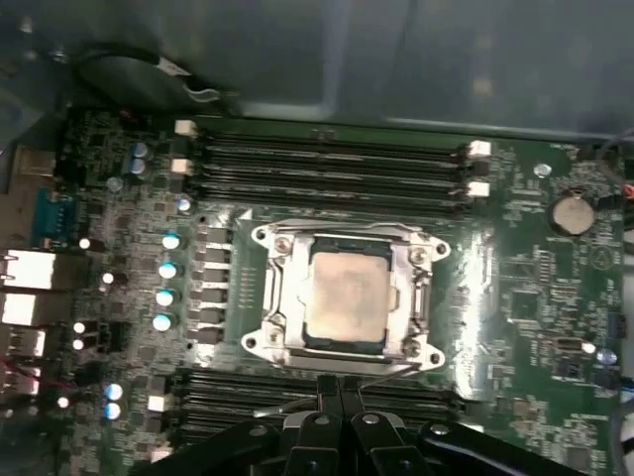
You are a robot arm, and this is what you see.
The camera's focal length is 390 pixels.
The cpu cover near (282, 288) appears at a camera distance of 8in.
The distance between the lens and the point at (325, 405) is 5in.
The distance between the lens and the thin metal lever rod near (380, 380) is 8in.
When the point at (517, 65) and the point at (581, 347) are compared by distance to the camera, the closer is the point at (517, 65).
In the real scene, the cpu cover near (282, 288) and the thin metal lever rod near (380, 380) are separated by 3in, point to point.
